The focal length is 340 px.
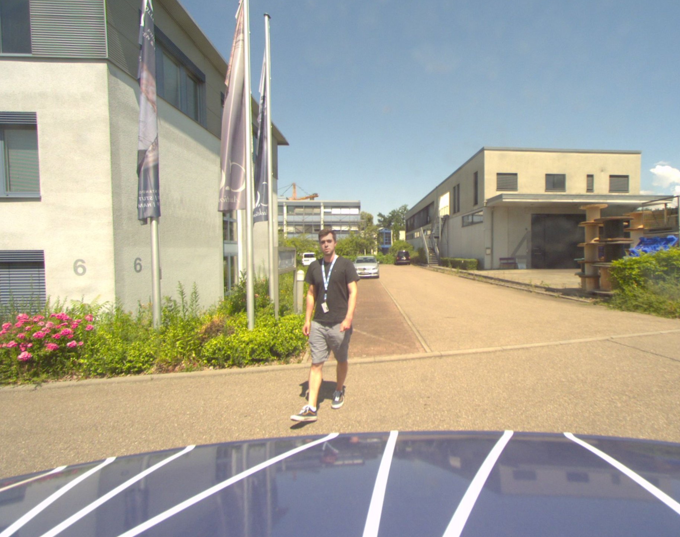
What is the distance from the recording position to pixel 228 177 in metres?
6.01

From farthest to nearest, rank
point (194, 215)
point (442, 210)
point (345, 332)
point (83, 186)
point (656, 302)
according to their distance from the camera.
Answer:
point (442, 210) → point (194, 215) → point (83, 186) → point (656, 302) → point (345, 332)

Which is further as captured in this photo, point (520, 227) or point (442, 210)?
point (442, 210)

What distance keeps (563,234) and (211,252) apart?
2414 cm

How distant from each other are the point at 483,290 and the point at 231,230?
11.4 metres

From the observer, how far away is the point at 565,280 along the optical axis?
1532 cm

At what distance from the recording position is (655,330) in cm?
582

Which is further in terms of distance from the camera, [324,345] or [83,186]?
[83,186]

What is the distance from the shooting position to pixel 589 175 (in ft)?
74.7

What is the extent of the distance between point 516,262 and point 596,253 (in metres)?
15.0

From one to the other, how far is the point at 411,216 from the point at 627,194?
40386mm

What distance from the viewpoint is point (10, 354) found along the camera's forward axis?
5335 mm

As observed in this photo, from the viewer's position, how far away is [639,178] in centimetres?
2235

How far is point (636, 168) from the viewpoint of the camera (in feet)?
73.3

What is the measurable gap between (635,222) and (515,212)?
53.1 ft

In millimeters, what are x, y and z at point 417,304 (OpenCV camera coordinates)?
(2607, 1146, 10710)

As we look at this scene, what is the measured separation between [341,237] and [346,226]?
10.5 metres

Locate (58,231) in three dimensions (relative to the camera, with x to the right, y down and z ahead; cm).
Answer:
(-641, -89, 916)

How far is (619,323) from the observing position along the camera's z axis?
21.4 ft

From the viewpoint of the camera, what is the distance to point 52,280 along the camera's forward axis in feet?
30.5

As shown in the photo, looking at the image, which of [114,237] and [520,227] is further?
[520,227]

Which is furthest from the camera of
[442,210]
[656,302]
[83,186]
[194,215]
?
[442,210]

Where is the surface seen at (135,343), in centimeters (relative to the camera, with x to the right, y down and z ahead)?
(-330, 124, 636)
